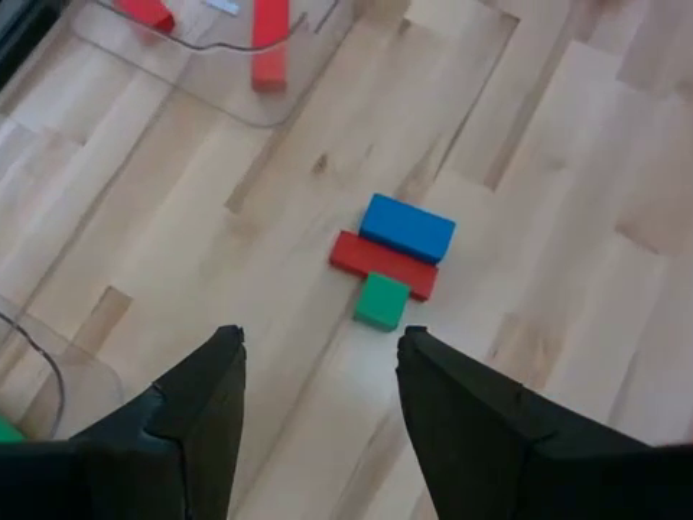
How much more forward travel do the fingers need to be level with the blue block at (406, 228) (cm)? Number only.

21.2

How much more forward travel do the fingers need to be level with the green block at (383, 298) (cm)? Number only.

18.6

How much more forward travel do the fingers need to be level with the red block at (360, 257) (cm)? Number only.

21.4

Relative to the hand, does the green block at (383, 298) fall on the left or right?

right

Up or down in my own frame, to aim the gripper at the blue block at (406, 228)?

down

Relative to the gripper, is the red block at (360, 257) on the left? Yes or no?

No

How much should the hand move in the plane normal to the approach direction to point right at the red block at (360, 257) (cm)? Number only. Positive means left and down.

-4.5, 5.3

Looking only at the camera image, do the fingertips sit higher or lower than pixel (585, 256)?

Lower

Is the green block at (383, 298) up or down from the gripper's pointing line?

down

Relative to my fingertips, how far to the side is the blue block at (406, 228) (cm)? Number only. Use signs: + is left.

-7.5

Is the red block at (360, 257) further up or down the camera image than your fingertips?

Up

